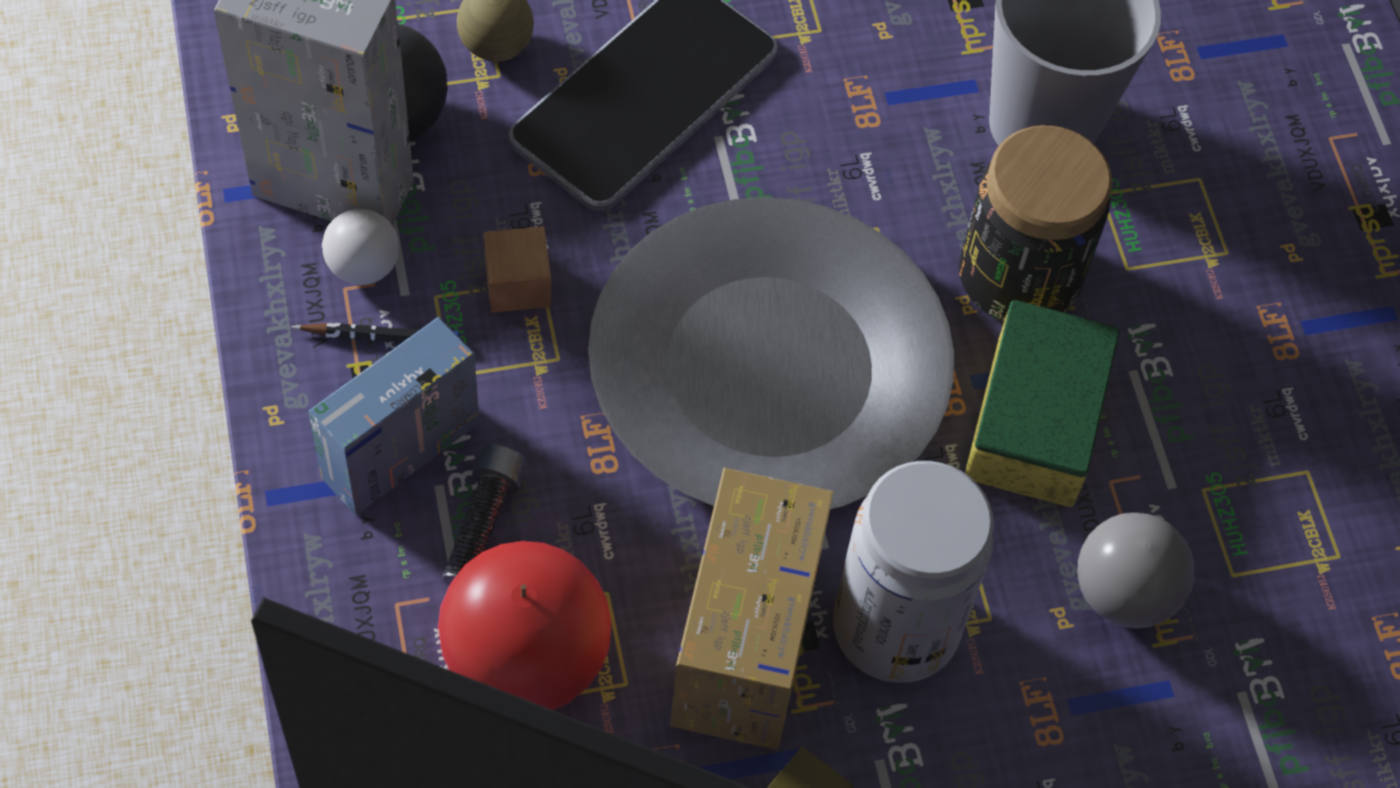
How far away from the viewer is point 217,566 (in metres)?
1.97

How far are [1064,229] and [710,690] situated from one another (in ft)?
0.97

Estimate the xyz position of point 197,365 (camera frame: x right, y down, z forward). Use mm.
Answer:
(-431, -24, 2054)

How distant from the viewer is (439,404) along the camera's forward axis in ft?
3.88

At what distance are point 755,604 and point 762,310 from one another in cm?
21.6

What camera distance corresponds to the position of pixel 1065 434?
1.20 metres

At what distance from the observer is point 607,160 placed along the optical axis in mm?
1308

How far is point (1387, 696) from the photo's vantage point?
3.896ft

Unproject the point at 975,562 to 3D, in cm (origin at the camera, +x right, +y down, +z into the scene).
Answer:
(12.4, 7.6, 107.4)

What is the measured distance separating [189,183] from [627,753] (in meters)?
1.57

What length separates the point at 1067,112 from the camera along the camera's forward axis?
1268 millimetres

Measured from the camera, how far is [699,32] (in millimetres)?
1353

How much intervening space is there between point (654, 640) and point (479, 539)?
0.10 metres

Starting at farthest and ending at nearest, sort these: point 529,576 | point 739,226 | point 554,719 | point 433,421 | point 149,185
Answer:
point 149,185, point 739,226, point 433,421, point 529,576, point 554,719

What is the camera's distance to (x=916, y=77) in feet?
4.45

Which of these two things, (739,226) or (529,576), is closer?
(529,576)

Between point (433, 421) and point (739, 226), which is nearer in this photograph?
point (433, 421)
